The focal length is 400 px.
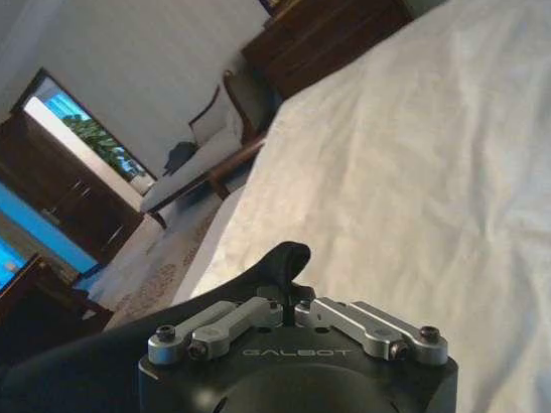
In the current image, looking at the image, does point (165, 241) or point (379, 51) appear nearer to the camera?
point (379, 51)

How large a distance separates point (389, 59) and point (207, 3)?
2692 mm

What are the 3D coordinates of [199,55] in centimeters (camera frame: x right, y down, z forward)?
(-72.1, -143.8, 372.1)

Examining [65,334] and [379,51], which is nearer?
[379,51]

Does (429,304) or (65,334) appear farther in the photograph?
(65,334)

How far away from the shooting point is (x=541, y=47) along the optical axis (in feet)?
2.360

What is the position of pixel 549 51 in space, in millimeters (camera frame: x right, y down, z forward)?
(479, -271, 696)

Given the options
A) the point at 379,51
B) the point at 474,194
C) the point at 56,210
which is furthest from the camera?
the point at 56,210

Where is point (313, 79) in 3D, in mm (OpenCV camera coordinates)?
(301, -1006, 3110)

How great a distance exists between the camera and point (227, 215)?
1848mm

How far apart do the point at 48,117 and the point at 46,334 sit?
2.990 meters

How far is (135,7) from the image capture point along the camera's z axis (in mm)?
3558

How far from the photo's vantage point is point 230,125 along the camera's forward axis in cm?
344.7

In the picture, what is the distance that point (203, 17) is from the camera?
3.492 meters

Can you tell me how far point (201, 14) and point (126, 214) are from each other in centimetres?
290.1

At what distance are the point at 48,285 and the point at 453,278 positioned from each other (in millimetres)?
3409

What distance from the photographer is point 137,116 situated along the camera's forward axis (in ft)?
14.057

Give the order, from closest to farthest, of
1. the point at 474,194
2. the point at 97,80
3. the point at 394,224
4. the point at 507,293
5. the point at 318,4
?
1. the point at 507,293
2. the point at 474,194
3. the point at 394,224
4. the point at 318,4
5. the point at 97,80

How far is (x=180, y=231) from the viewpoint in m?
3.772

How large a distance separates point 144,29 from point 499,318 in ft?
13.076

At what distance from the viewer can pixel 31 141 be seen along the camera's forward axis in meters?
4.630

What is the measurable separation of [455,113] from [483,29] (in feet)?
1.116

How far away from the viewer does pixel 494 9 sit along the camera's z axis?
101.5 cm
